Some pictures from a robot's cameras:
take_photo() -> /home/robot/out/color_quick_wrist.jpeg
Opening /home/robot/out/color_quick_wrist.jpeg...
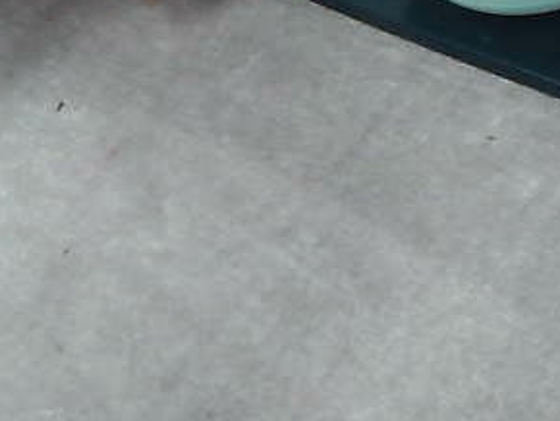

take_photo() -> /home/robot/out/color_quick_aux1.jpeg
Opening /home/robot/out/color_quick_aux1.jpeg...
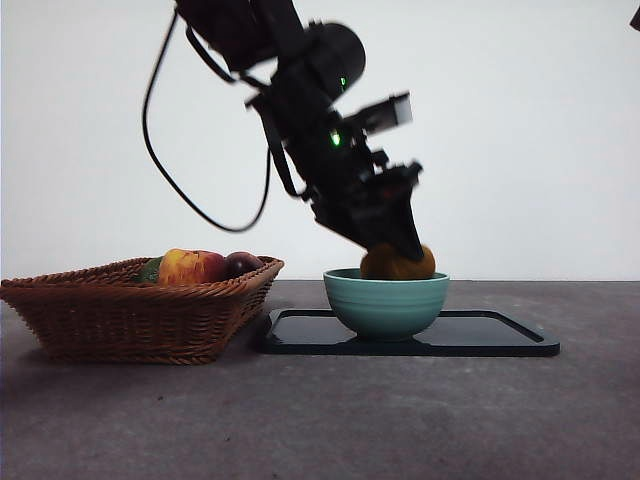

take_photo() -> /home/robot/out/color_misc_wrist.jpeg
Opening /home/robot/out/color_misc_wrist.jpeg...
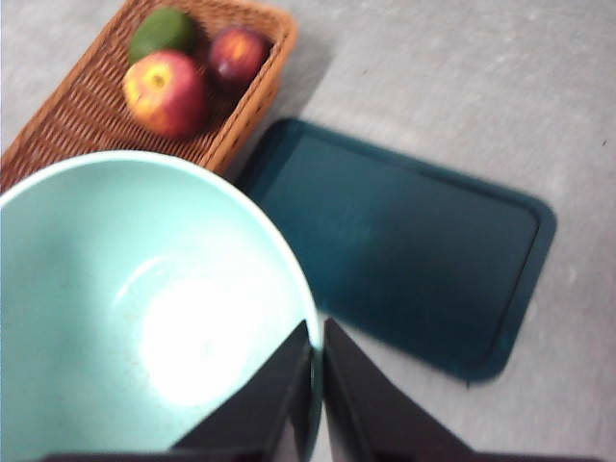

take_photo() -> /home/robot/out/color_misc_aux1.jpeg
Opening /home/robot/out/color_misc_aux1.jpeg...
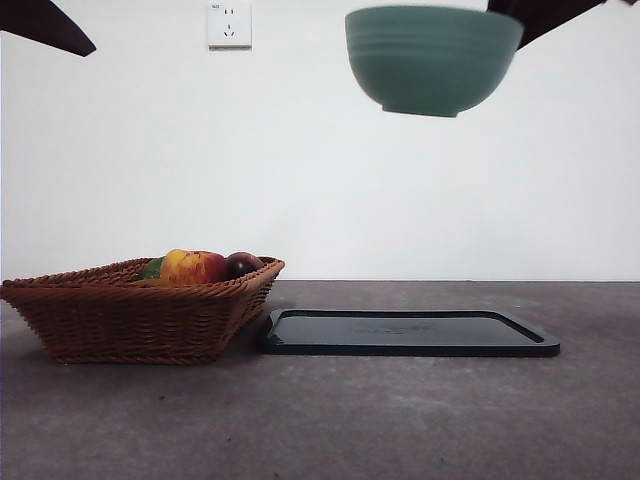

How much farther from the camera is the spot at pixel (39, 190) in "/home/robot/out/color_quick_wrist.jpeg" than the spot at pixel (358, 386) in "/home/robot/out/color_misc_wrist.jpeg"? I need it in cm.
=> 30.6
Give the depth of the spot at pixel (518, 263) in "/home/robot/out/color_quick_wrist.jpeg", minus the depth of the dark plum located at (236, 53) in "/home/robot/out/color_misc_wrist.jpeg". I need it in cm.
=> -7.3
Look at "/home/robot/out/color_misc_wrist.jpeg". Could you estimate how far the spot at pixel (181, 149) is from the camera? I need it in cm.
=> 42.7
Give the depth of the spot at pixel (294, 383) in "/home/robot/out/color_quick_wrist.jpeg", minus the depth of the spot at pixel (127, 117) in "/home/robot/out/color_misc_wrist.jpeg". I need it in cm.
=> -13.3
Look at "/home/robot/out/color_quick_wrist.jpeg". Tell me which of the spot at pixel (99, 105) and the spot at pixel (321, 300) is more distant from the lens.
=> spot at pixel (99, 105)
